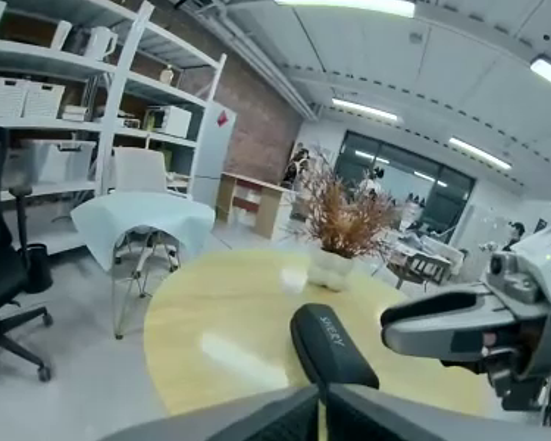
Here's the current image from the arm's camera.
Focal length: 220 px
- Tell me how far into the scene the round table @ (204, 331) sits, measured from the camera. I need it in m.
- Maybe 0.26 metres.
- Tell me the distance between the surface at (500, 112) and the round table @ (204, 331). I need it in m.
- Best guess: 4.01 metres.
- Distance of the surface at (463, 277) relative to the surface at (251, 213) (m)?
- About 4.80 metres.
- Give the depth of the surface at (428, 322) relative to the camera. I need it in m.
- It's about 0.12 metres away.
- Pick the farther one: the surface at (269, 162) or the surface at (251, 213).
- The surface at (269, 162), by depth.
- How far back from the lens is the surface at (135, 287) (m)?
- It's 1.48 metres away.
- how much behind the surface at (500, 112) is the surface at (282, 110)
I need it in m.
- Something like 2.68 metres.
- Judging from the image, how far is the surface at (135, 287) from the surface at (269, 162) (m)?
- Around 3.99 metres.
